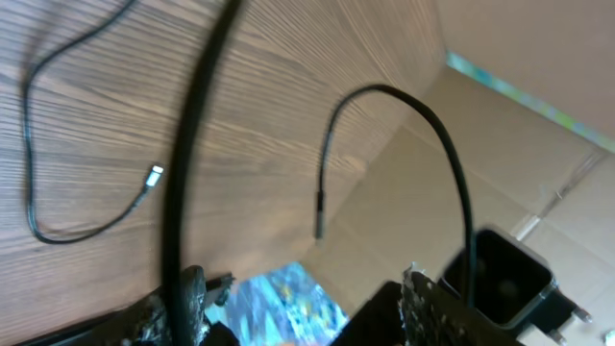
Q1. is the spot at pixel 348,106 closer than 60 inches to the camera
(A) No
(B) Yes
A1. B

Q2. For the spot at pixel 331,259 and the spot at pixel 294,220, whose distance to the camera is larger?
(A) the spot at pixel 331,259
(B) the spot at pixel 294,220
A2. A

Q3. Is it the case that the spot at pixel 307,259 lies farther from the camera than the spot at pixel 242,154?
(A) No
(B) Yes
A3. B

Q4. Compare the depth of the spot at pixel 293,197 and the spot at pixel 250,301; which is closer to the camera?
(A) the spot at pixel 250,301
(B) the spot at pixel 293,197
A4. B

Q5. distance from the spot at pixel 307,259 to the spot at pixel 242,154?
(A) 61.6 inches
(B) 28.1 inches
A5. B

